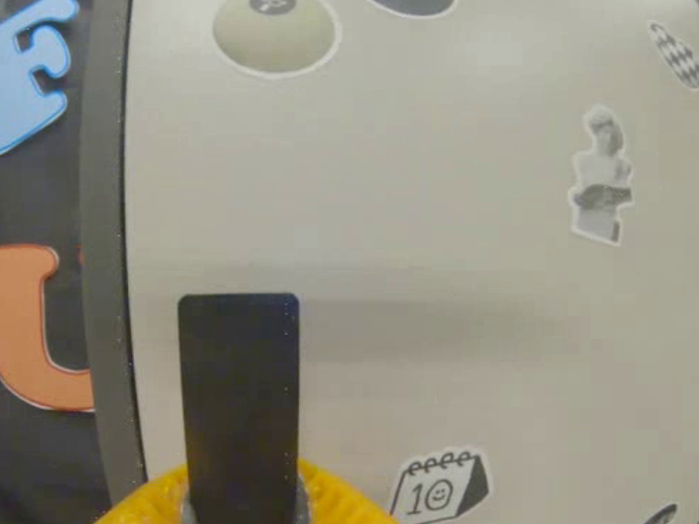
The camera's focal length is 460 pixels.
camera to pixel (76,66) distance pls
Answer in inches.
Pixel (76,66) sits about 24.5 inches away.
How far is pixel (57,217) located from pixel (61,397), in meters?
It comes to 0.350 meters.
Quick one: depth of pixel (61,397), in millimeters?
I'd estimate 616 millimeters.
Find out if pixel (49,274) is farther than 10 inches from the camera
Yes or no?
yes
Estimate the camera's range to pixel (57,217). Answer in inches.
Somewhere near 24.5 inches.
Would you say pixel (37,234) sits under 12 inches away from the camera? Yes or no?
no
